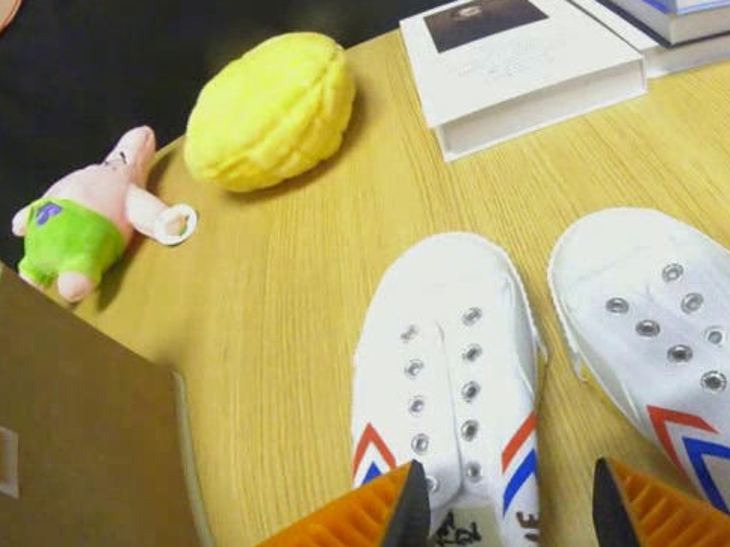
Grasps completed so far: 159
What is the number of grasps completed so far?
159 grasps
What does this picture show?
A robot's gripper is over a wooden table holding white shoes with red and blue stripes, a yellow plush, a pink and green soft toy, some books and a brown object at the left.
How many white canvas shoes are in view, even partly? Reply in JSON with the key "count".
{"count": 2}
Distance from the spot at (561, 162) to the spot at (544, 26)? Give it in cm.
17.4 cm
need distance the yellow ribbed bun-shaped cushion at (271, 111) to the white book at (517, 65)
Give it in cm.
18.9 cm
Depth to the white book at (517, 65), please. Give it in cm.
32.7 cm
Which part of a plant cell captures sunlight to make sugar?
The chloroplast captures sunlight to make sugar.
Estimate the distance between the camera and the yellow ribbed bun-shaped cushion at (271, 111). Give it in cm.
35.8 cm
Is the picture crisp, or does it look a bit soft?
It looks a bit soft, with little fine detail.
